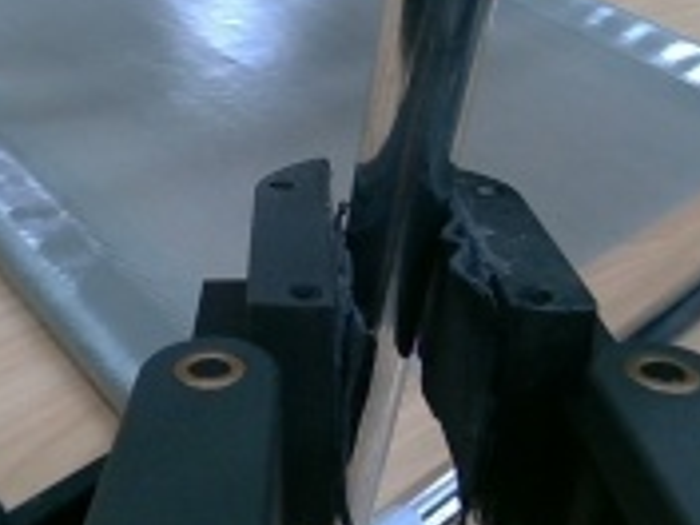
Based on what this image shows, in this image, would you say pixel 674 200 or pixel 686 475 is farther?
pixel 674 200

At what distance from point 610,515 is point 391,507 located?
9.8cm

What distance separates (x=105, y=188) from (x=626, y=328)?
0.139 metres

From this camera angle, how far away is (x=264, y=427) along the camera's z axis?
0.066 m

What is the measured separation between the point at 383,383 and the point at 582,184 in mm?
181

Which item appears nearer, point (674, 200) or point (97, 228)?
point (97, 228)

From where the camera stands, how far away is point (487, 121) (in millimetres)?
286

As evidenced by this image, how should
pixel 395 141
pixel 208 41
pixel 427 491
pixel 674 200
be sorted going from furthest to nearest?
pixel 208 41
pixel 674 200
pixel 427 491
pixel 395 141

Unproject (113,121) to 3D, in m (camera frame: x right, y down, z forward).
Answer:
(-0.072, -0.043, 0.255)

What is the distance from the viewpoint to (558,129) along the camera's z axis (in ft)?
0.946

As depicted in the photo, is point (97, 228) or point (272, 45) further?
point (272, 45)

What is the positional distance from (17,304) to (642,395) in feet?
0.511

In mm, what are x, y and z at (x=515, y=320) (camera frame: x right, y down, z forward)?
(14, 5, 77)

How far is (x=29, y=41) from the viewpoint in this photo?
0.284m

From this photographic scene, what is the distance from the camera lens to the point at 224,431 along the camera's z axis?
6.5 centimetres

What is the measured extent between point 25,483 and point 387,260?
0.100 metres

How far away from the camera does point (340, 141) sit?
0.866 ft

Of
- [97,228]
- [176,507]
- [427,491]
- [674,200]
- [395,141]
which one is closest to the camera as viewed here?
[176,507]

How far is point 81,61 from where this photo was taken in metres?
0.278

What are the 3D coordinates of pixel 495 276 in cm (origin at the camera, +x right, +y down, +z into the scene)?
(1.3, 0.1, 8.2)

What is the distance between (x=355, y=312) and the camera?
0.096 metres

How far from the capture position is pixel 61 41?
0.287 m

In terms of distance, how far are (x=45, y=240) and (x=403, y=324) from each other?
0.456 feet
